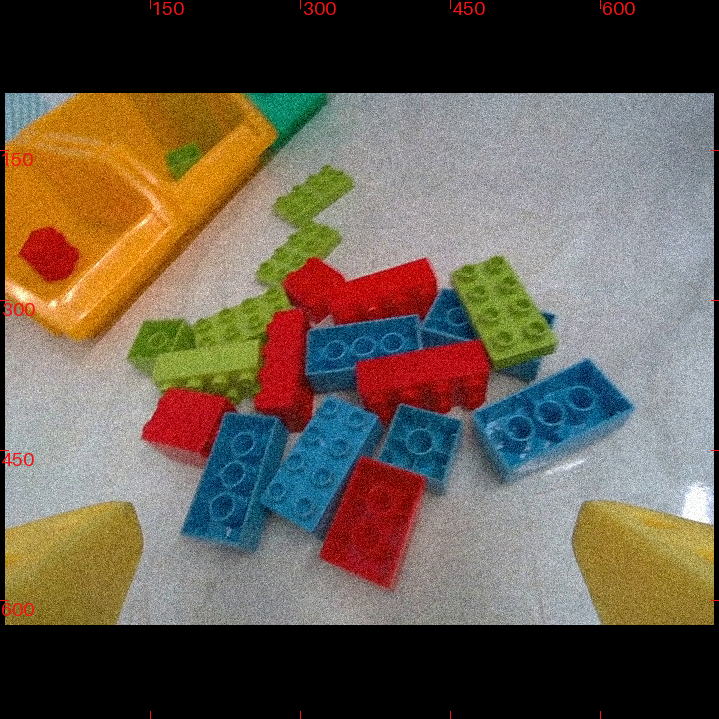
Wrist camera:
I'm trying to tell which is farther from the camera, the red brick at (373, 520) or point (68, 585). red brick at (373, 520)
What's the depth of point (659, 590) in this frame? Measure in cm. 6.9
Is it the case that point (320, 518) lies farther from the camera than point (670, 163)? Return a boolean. false
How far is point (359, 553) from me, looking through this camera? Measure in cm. 18.0
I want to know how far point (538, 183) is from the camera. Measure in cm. 31.8
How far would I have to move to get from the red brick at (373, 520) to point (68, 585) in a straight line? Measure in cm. 13.3
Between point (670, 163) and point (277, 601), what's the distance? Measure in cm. 37.3
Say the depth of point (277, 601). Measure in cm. 19.6
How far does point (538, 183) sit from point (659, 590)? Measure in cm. 31.3
